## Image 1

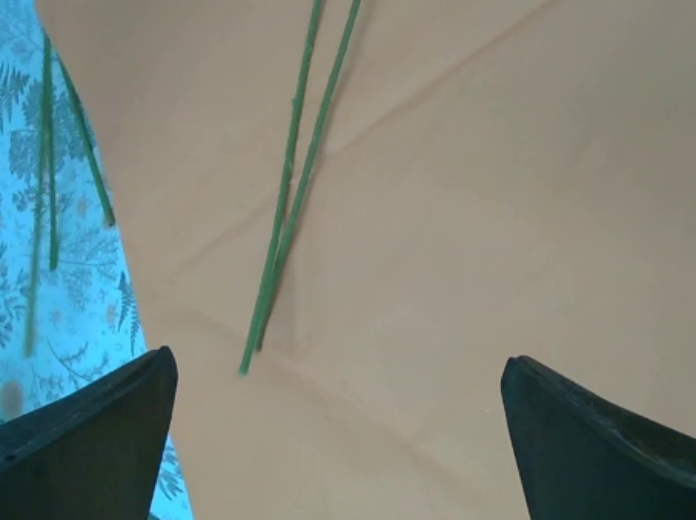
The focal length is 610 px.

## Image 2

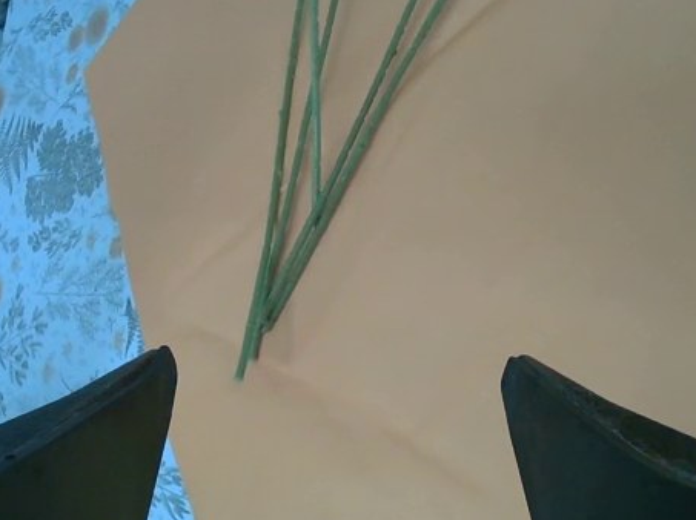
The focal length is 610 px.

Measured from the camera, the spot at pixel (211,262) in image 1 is four hundred thirty-three millimetres away.
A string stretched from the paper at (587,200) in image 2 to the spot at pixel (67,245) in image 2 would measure four hundred seventy-two millimetres.
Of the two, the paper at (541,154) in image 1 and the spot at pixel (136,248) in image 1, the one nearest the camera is the paper at (541,154) in image 1.
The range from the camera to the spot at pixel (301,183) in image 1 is three hundred ninety-three millimetres.
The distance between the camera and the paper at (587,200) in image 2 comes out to two hundred eighty-two millimetres.
